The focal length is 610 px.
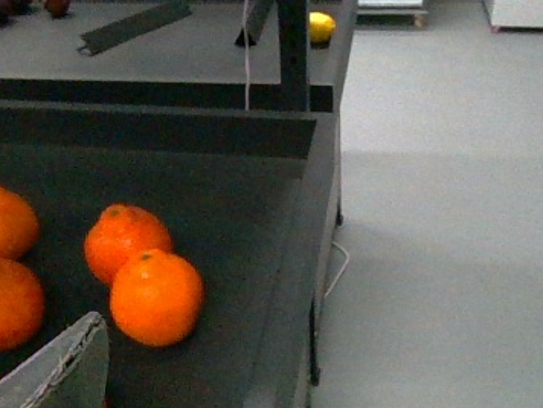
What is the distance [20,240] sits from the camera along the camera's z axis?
736 millimetres

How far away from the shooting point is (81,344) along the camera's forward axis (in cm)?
9.0

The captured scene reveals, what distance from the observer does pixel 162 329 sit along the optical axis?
0.589 meters

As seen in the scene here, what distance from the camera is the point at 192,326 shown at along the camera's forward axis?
62.2cm

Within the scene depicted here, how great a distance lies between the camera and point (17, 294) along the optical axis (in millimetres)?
618

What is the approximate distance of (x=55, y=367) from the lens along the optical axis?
0.084m
